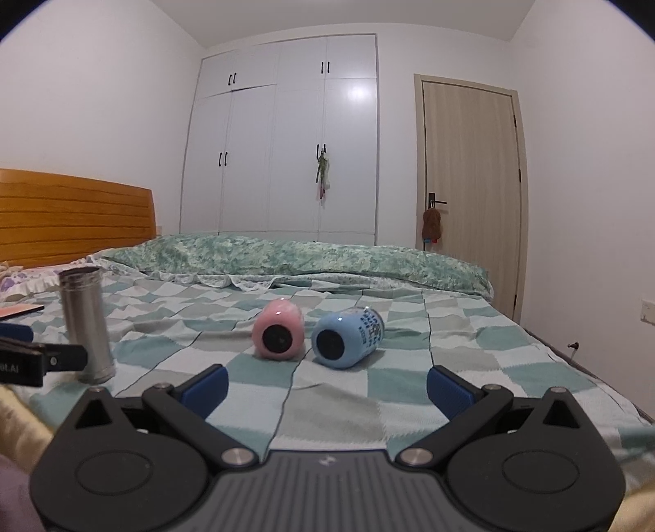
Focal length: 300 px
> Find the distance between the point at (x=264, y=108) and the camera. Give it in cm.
226.2 cm
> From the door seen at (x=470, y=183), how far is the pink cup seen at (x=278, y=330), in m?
2.226 m
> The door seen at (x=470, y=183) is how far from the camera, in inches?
82.9 in
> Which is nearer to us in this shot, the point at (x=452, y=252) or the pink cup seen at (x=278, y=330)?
the pink cup seen at (x=278, y=330)
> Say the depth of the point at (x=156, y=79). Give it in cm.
177.1 cm
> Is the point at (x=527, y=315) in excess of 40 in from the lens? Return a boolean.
true
